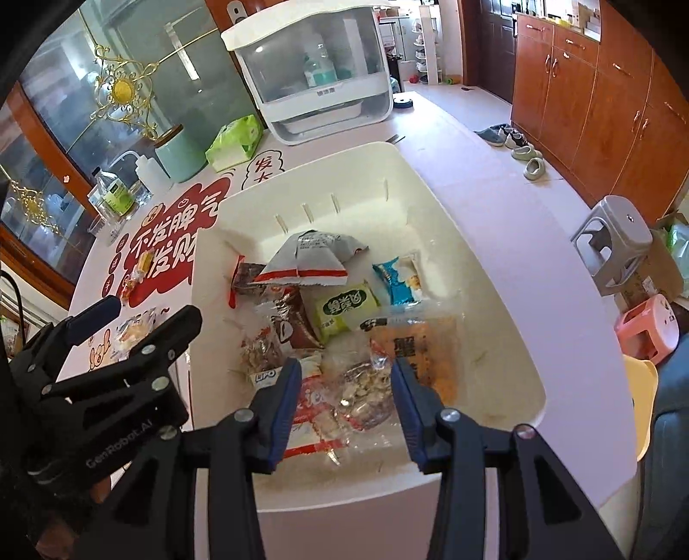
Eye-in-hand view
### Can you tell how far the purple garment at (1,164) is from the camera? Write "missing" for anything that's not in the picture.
missing

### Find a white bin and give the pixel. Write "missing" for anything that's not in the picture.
(474,267)

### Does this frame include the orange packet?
yes

